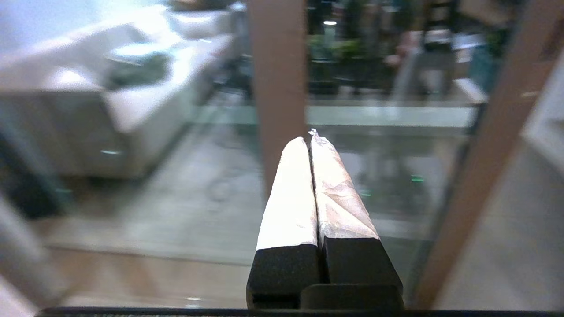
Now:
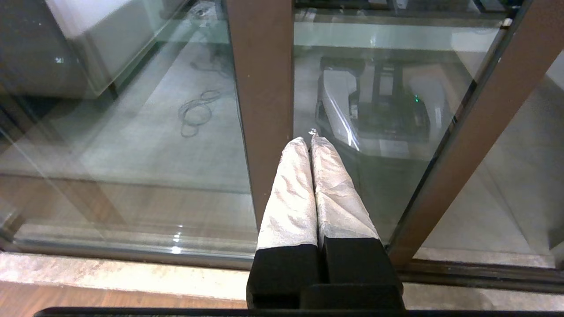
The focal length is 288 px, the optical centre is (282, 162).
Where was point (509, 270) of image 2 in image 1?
out of view
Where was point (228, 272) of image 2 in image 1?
out of view
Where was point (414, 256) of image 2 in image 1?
out of view
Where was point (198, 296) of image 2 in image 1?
out of view
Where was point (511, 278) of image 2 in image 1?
out of view
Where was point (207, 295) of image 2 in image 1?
out of view
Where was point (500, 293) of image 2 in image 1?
out of view
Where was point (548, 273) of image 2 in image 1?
out of view
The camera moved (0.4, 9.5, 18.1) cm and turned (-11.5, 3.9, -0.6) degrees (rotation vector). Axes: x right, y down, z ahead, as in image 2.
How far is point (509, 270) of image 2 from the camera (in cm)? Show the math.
Match in image 1: out of view, so can't triangulate
Estimated depth ≈ 93.3 cm
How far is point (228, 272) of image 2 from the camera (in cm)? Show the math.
Match in image 1: out of view, so can't triangulate
Estimated depth ≈ 91.9 cm
